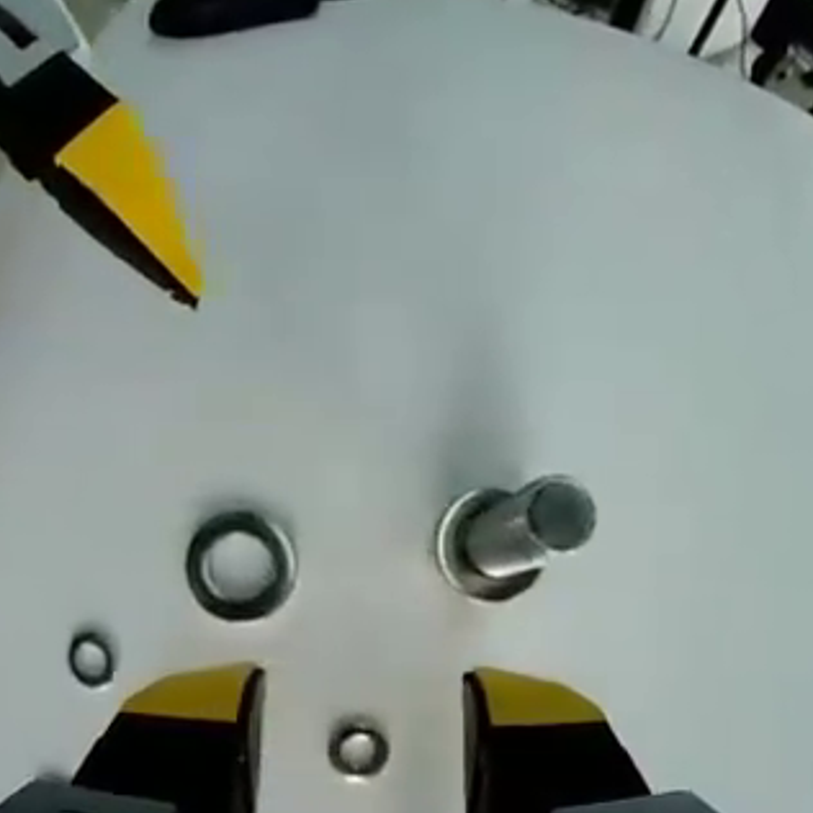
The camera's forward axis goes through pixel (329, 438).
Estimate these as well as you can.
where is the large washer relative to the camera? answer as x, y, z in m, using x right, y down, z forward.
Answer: (-0.031, 0.041, 0.168)
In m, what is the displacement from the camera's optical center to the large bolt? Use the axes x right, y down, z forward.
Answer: (0.040, 0.021, 0.120)
